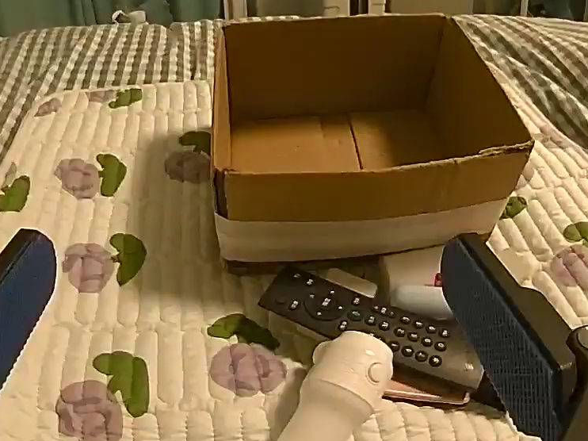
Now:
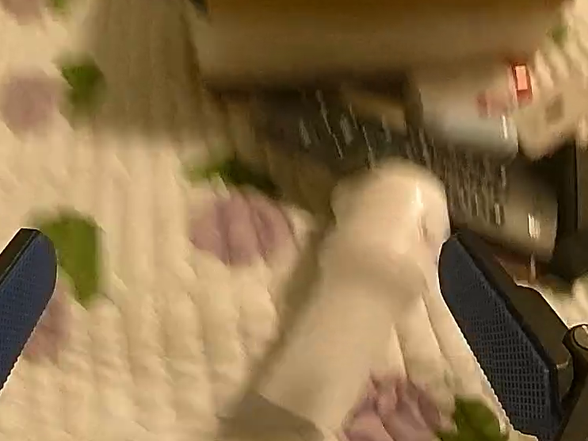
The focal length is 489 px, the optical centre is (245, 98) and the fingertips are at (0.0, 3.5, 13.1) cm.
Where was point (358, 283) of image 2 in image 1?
[325, 405]
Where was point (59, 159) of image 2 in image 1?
[113, 313]
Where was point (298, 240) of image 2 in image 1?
[288, 379]
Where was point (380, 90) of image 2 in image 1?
[359, 264]
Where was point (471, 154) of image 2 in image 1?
[421, 318]
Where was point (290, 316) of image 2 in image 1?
[279, 429]
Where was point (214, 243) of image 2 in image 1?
[227, 379]
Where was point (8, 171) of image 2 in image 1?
[74, 320]
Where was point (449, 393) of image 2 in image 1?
out of view
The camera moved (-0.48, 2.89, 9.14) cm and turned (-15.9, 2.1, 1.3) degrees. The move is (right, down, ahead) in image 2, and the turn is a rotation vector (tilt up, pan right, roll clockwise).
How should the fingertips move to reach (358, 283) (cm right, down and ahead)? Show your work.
In image 1: (325, 405)
Lens distortion: too large to triangulate
Depth ≈ 15.6 cm
Right of the camera ≈ 3.9 cm
Down from the camera ≈ 6.3 cm
Offset = (right, down, depth) - fingertips = (3.9, 6.3, 15.6) - (0.0, 3.5, 13.1) = (3.9, 2.8, 2.5) cm
Would closing now pinch that exact spot? no
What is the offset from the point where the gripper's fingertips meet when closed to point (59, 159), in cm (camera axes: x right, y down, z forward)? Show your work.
In image 1: (113, 313)
Lens distortion: too large to triangulate
Depth ≈ 23.2 cm
Right of the camera ≈ -9.4 cm
Down from the camera ≈ 3.0 cm
Offset = (right, down, depth) - fingertips = (-9.4, 3.0, 23.2) - (0.0, 3.5, 13.1) = (-9.4, -0.5, 10.1) cm
Would closing now pinch that exact spot? no
